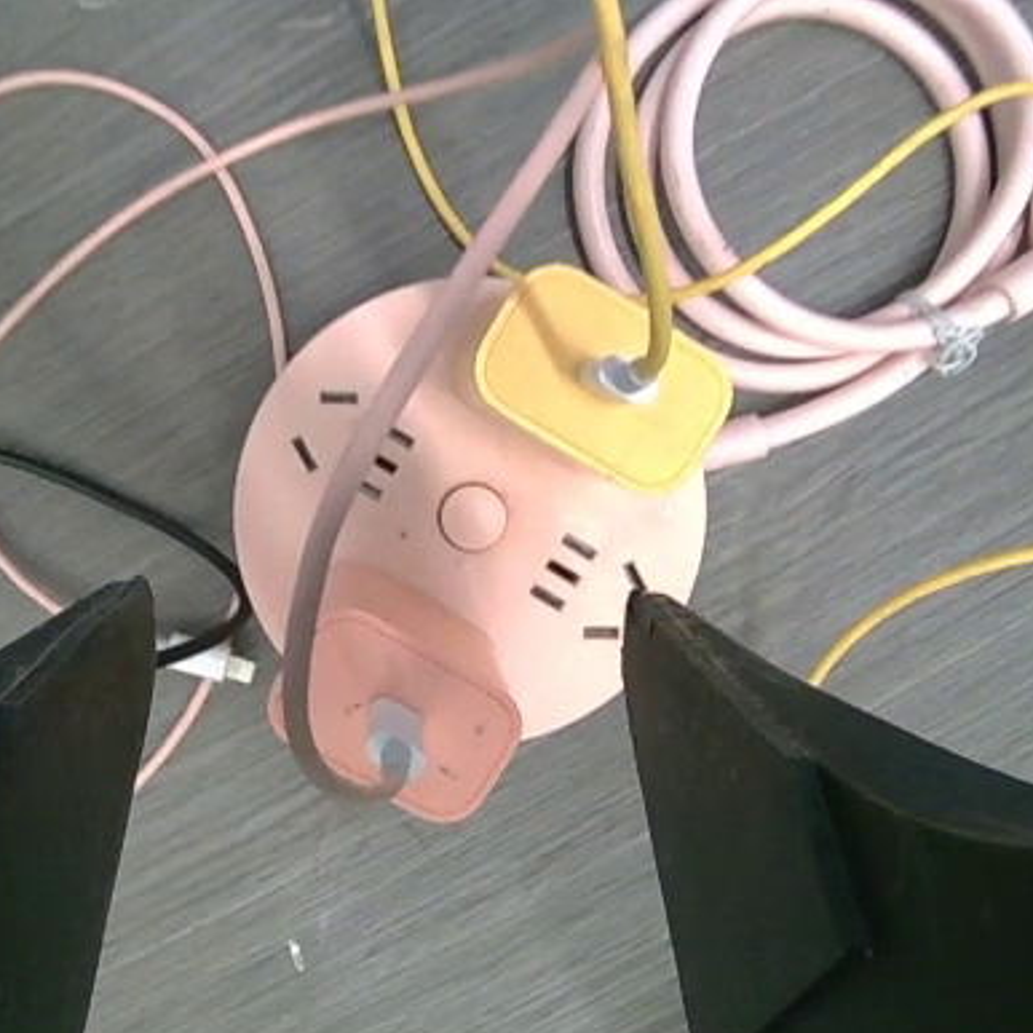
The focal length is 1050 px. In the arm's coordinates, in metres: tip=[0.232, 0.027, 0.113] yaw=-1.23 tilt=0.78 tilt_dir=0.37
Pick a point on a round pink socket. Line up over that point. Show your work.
Round pink socket: pixel (469, 504)
Spot straight below the gripper: (401, 544)
Gap right in the picture ≈ 0.014 m
Gap up in the picture ≈ 0.009 m
Picture right, in the arm's axes = (cos(yaw), sin(yaw)) = (cos(-1.23), sin(-1.23)) = (0.334, -0.942)
Picture up, in the arm's axes = (-sin(yaw), cos(yaw)) = (0.942, 0.334)
Move = gap right × picture right + gap up × picture up = 0.014 × (0.334, -0.942) + 0.009 × (0.942, 0.334) = (0.013, -0.010) m
Goal = tip + move = (0.232, 0.027) + (0.013, -0.010) = (0.245, 0.017) m
Distance to move = √(0.013² + (-0.010)²) = 0.016 m
Lined up to begin with (within 0.02 m)? 0.016 < 0.02, so yes
